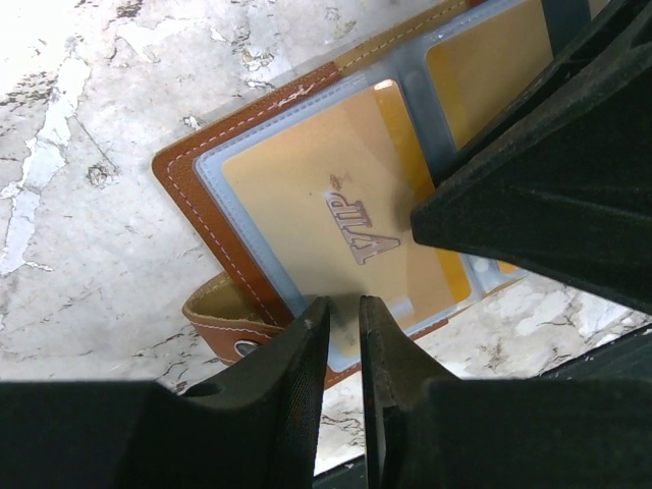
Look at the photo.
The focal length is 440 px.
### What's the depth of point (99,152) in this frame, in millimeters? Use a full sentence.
Point (99,152) is at a depth of 125 millimeters.

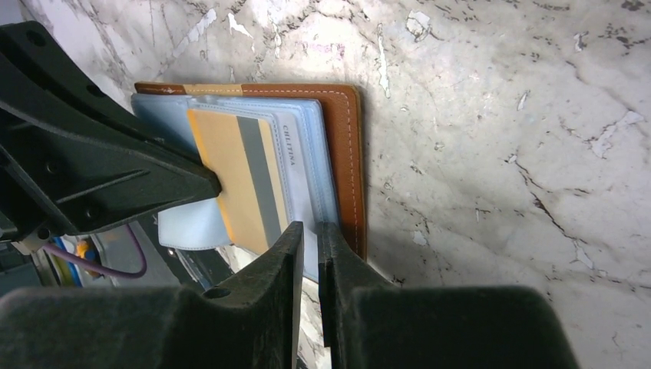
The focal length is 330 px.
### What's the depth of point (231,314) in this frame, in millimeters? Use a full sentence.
Point (231,314) is at a depth of 44 millimeters.

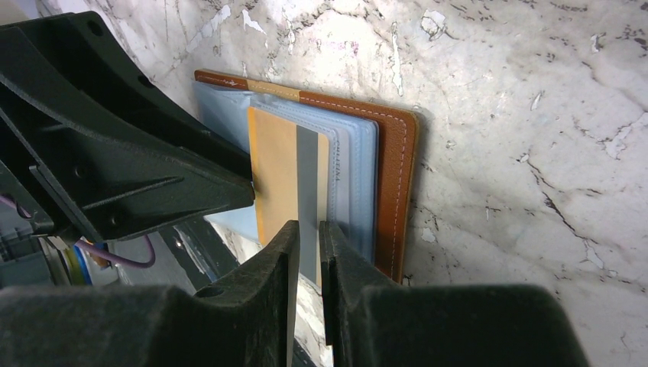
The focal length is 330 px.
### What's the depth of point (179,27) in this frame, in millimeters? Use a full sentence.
Point (179,27) is at a depth of 215 millimeters.

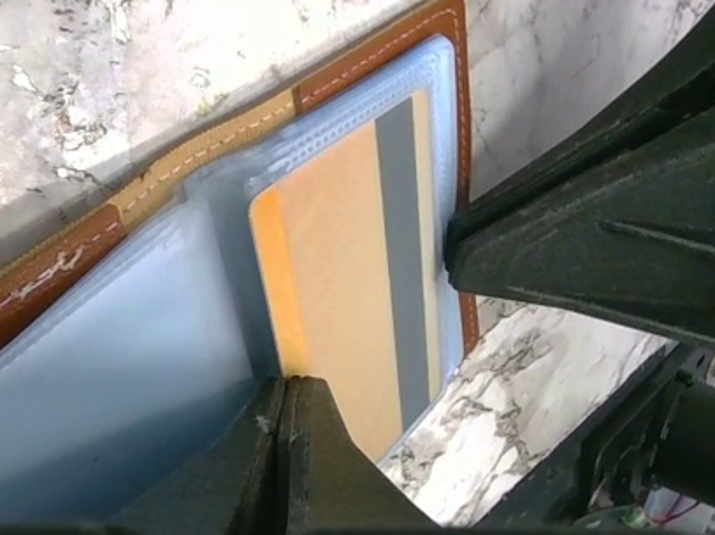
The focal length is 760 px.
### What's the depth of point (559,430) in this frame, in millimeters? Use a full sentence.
Point (559,430) is at a depth of 323 millimeters.

